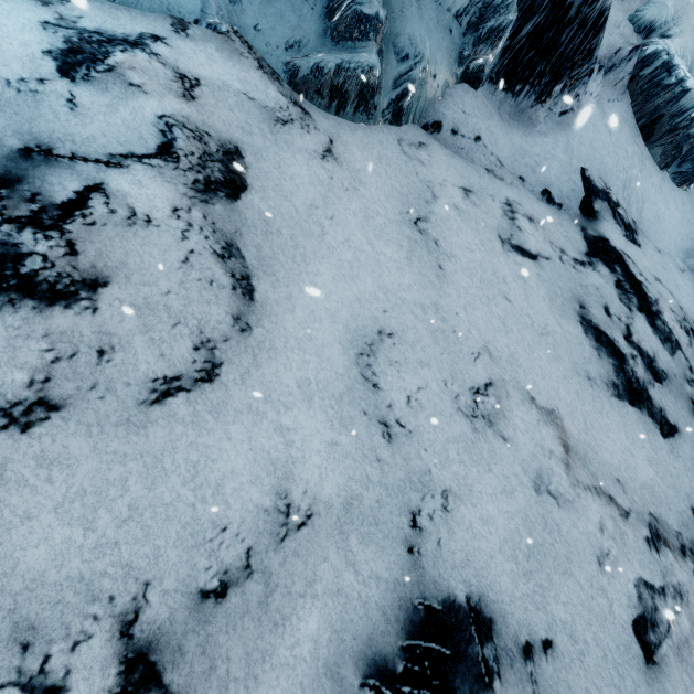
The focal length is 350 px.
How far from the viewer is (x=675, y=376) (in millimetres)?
7132

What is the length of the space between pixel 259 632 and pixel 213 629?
1.14ft

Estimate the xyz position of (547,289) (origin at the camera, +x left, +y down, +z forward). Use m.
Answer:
(-3.75, -1.07, 6.57)

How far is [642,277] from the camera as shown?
8.06 meters

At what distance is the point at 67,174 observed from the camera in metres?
3.12

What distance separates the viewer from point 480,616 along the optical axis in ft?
10.4

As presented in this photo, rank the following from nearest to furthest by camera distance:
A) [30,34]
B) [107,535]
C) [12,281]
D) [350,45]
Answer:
[107,535], [12,281], [30,34], [350,45]

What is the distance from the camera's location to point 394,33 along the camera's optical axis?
609cm

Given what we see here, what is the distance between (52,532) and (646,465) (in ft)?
25.2

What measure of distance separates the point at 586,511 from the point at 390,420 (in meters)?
2.93

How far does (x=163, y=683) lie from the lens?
2.22m

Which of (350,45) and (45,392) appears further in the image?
(350,45)

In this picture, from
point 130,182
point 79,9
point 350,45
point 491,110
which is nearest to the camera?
point 130,182

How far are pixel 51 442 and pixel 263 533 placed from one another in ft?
5.32

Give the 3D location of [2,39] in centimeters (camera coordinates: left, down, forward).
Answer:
(340, -304, 350)

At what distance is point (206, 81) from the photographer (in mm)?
4482

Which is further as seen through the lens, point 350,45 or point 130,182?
point 350,45

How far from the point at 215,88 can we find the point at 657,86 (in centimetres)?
1286

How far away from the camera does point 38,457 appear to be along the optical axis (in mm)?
2293

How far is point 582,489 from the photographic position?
458 cm

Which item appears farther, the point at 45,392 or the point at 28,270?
the point at 28,270

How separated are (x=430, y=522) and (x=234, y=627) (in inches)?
75.1

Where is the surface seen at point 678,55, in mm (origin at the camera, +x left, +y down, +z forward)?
(-9913, -8726, 10503)
